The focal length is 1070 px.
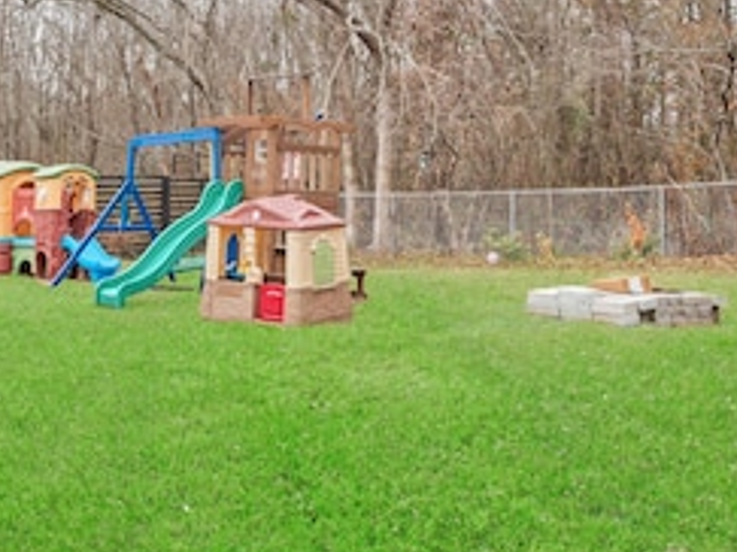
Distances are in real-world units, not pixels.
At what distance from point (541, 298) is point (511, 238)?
614cm

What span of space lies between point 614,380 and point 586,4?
1269 centimetres

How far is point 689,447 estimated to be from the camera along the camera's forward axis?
5.59 metres

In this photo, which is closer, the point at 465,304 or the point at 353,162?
the point at 465,304

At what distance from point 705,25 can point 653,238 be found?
12.5 ft

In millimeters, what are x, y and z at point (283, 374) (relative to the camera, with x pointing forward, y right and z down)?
(6665, -539, 598)

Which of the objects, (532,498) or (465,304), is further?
(465,304)

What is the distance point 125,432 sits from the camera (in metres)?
5.35

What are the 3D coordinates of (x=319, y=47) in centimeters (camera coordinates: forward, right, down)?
(2048, -96, -448)

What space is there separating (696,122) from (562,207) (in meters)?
3.03

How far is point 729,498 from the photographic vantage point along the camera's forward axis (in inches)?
197

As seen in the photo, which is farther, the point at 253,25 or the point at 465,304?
the point at 253,25

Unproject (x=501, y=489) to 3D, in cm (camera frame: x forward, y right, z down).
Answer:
(483, 56, 92)

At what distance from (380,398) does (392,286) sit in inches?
227

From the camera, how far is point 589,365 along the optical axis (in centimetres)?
727

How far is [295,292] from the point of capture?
895 centimetres

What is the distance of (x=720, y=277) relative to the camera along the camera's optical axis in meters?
12.6

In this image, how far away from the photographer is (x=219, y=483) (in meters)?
4.67

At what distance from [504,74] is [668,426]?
38.5 feet

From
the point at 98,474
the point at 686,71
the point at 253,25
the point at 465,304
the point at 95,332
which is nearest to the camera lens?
the point at 98,474

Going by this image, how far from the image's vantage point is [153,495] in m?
4.50

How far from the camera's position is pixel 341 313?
9240 mm

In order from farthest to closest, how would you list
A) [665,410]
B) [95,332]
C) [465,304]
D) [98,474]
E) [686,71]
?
[686,71] > [465,304] > [95,332] > [665,410] > [98,474]
